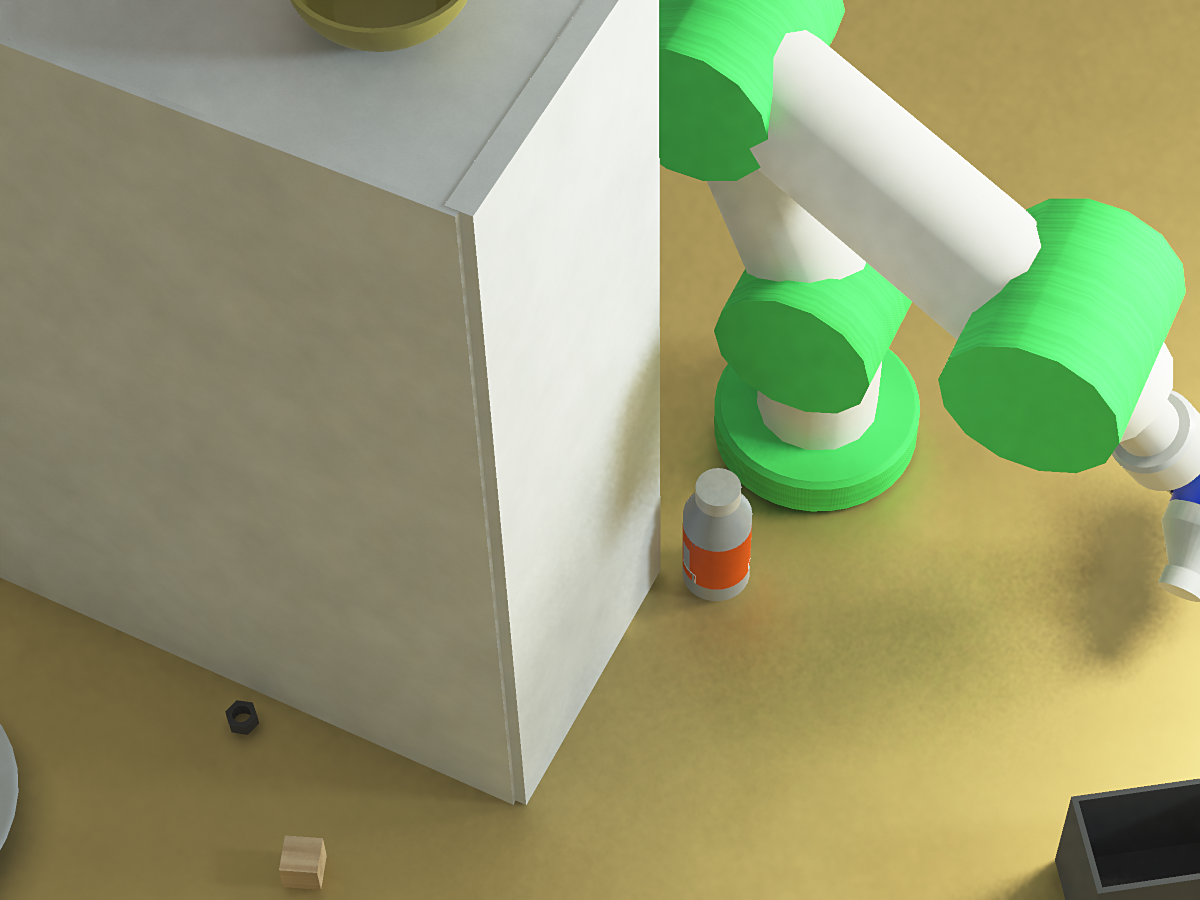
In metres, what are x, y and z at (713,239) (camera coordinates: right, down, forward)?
(0.085, -0.157, 2.057)

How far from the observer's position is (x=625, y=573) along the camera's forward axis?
71.14 inches

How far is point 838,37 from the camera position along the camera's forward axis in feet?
7.122

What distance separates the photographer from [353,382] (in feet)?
4.802

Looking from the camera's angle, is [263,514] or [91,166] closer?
[91,166]

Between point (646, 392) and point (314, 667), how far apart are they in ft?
0.940

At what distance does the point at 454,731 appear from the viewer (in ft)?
5.729

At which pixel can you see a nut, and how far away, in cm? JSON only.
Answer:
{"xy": [238, 710], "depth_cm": 183.0}

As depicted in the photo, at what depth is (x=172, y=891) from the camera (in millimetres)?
1761

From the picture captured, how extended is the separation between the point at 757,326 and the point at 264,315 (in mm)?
434

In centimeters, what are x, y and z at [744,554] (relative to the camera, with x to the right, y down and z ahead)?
(9.7, 7.0, 184.4)

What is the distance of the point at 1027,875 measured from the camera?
175.6 centimetres

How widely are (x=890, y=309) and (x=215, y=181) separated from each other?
0.564 m

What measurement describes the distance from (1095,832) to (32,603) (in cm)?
73.1

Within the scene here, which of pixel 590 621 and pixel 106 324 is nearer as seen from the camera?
pixel 106 324

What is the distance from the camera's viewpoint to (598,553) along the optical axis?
1727 millimetres

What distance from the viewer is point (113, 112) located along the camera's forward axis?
1368mm

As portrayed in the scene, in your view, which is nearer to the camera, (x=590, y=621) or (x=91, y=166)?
(x=91, y=166)
